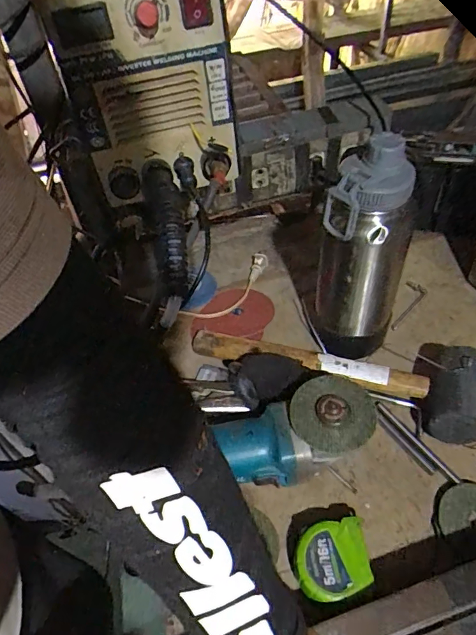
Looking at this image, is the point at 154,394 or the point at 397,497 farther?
the point at 397,497

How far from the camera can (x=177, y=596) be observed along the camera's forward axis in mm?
252

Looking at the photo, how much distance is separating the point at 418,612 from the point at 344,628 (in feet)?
0.186

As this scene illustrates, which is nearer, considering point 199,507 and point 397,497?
point 199,507

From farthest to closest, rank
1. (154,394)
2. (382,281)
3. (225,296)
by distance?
(225,296), (382,281), (154,394)

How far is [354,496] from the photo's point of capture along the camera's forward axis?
44.6 centimetres

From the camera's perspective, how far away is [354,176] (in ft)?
1.327

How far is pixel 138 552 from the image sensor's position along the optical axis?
24.2 cm

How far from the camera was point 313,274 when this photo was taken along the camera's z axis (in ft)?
2.182

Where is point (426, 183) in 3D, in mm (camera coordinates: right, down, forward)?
(293, -208, 689)

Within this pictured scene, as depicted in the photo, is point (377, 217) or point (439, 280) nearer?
point (377, 217)

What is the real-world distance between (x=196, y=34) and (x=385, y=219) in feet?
0.767

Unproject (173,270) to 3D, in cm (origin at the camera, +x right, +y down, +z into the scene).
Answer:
(-5.9, -4.3, 40.6)

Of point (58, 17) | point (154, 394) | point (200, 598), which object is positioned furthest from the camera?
point (58, 17)

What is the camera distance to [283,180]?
61.3 cm

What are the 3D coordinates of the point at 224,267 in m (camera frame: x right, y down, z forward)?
(-0.021, -0.075, 0.676)

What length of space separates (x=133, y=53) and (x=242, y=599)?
0.421 meters

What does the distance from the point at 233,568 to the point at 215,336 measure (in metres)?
0.329

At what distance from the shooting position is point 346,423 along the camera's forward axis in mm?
406

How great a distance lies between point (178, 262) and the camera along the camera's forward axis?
40.2cm

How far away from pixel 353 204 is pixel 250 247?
326 millimetres

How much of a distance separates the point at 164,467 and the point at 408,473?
0.331 meters

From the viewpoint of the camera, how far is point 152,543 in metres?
0.236
